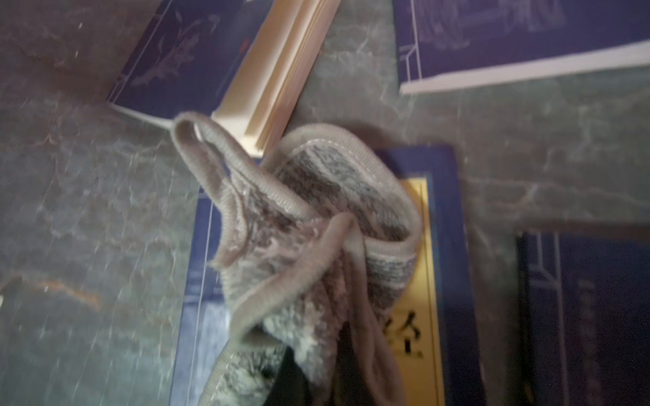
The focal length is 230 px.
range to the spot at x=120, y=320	13.2 cm
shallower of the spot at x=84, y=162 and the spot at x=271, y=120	The spot at x=271, y=120
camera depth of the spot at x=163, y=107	14.2 cm
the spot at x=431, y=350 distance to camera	8.8 cm
